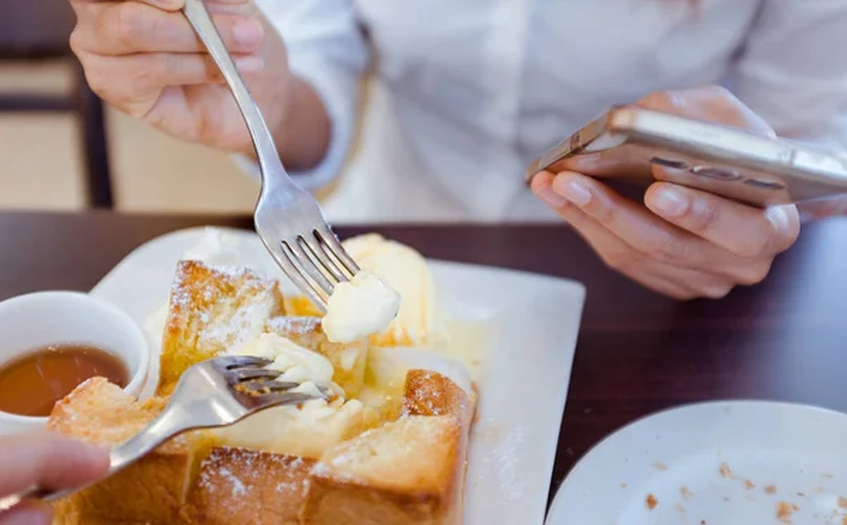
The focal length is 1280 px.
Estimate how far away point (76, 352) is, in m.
0.493
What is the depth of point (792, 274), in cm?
59.9
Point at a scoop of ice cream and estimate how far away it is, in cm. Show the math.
Pixel: (403, 282)
Edge pixels: (376, 234), (425, 345)
Apparent size = √((425 − 376)² + (345 − 234)²) = 121 px
Actual size ≈ 5.0 cm
Distance = focal length × actual size ÷ apparent size = 1280 × 5.0 ÷ 121 = 52.9 cm
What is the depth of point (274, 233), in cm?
50.0
